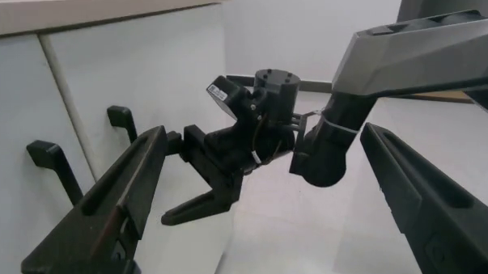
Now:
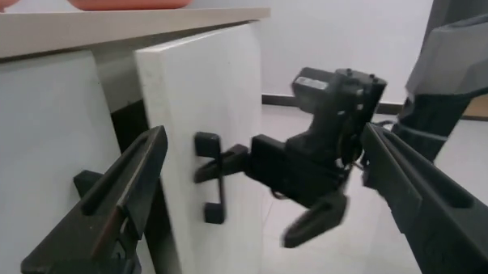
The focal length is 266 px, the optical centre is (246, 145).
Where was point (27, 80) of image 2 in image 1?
out of view
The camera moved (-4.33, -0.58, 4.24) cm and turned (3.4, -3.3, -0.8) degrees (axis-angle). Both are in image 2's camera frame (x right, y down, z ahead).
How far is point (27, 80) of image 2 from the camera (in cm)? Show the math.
Match in image 1: out of view, so can't triangulate
Estimated depth ≈ 16.3 cm
